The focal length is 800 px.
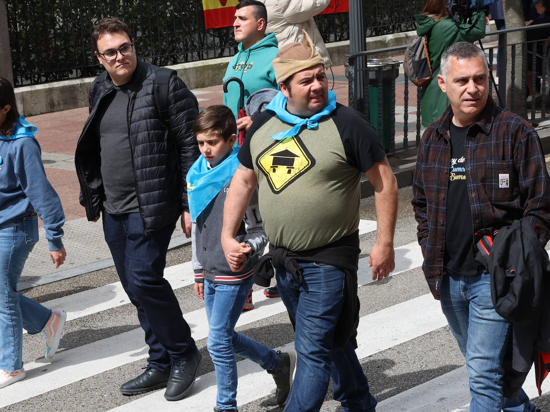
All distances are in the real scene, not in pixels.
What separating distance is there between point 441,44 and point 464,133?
193 inches

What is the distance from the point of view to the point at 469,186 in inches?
132

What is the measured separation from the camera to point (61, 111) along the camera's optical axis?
592 inches

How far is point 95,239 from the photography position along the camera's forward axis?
7992 millimetres

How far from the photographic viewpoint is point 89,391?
481cm

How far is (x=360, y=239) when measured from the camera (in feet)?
24.7

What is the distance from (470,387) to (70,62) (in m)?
13.3

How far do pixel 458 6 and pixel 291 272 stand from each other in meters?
5.96

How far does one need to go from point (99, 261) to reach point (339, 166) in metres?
4.36

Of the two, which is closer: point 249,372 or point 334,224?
point 334,224

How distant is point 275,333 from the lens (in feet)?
18.1

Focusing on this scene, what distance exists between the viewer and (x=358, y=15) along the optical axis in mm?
9131

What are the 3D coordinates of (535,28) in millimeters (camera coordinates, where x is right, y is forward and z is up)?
(3608, 11112, 2469)

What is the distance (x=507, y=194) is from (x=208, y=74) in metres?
14.2

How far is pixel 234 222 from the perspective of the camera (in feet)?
12.7

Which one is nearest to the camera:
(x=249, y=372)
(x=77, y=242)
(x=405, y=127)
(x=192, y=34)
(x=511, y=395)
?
(x=511, y=395)

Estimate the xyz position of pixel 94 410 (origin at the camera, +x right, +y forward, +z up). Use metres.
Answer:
(-1.02, 4.55, -1.16)

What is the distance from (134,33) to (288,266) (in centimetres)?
1358

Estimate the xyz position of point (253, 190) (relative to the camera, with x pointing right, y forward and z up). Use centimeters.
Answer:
(-10, 392, 8)

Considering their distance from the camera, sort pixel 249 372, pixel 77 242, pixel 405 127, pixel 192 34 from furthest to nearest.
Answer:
pixel 192 34 → pixel 405 127 → pixel 77 242 → pixel 249 372

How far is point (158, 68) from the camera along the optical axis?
15.2 feet

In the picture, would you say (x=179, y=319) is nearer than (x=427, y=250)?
No

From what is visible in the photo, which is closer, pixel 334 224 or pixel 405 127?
pixel 334 224
